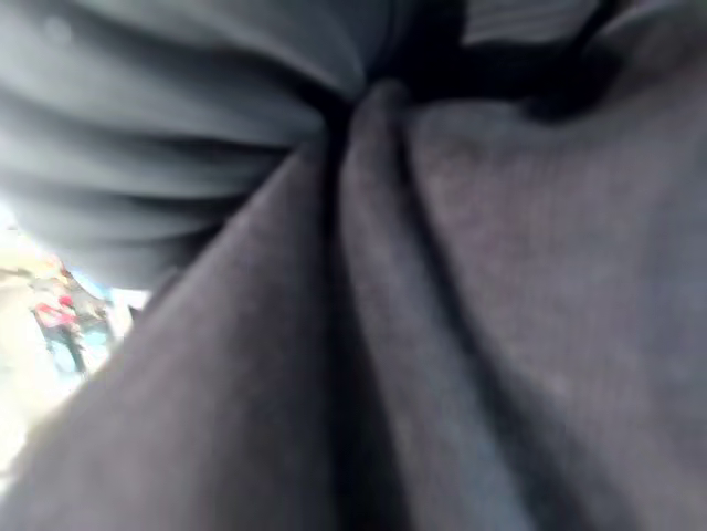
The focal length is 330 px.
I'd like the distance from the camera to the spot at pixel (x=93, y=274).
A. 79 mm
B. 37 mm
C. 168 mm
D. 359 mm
A. 79 mm
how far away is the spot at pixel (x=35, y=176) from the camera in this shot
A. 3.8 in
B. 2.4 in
B. 2.4 in
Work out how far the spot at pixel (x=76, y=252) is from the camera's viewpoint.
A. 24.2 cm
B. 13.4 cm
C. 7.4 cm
C. 7.4 cm
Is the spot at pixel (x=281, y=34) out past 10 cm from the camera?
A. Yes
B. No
B. No
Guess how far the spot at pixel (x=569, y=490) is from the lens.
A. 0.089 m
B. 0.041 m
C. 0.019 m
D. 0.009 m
B. 0.041 m
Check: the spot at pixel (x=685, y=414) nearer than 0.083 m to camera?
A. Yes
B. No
A. Yes
